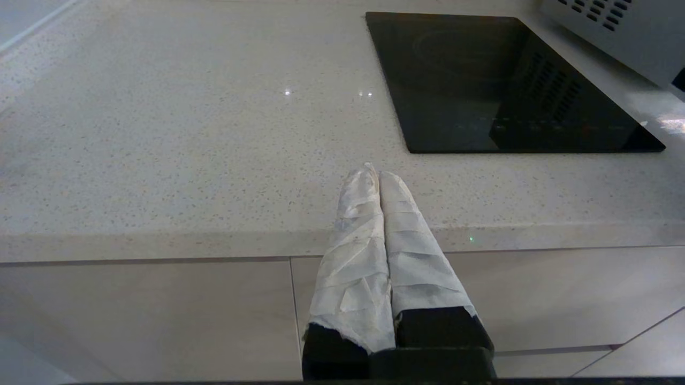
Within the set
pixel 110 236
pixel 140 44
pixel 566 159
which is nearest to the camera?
pixel 110 236

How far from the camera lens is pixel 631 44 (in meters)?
0.55

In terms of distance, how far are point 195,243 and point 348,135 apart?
0.710 ft

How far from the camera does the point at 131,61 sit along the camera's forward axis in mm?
536

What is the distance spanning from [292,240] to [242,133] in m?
0.17

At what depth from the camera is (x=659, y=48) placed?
51.7 centimetres

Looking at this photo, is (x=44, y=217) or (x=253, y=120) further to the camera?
(x=253, y=120)

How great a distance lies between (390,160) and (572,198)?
19.9cm

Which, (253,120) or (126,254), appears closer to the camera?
(126,254)

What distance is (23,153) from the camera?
1.271 ft

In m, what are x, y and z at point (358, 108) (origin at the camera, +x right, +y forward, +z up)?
(0.021, 0.471, 0.120)

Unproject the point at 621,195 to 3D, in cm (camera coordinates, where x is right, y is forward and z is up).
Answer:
(30.3, 37.6, 0.2)

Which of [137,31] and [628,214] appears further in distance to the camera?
[137,31]

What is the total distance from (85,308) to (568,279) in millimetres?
529

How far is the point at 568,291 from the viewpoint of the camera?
0.41 metres

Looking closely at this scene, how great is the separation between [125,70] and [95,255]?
12.84 inches

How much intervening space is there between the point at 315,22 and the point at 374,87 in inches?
10.02

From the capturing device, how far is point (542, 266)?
1.213ft

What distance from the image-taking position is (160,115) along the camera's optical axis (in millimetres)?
445

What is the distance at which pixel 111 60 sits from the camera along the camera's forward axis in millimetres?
539

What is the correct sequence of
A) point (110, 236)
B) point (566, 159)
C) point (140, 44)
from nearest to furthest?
point (110, 236) → point (566, 159) → point (140, 44)

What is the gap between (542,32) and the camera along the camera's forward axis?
681 mm

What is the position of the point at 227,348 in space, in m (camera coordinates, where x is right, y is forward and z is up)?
(-0.146, 0.436, -0.190)
